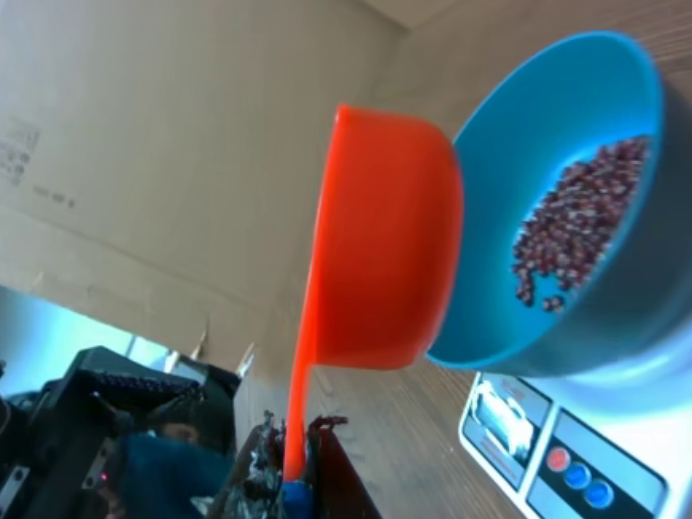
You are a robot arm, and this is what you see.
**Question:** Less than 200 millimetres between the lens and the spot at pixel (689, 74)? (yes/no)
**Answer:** no

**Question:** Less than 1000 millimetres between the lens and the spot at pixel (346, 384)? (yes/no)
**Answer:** yes

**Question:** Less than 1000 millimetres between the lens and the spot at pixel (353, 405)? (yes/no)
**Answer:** yes

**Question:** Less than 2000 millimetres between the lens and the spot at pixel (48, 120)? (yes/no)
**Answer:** yes

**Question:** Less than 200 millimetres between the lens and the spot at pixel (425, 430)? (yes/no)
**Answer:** no

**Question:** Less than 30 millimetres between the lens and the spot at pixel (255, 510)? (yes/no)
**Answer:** no

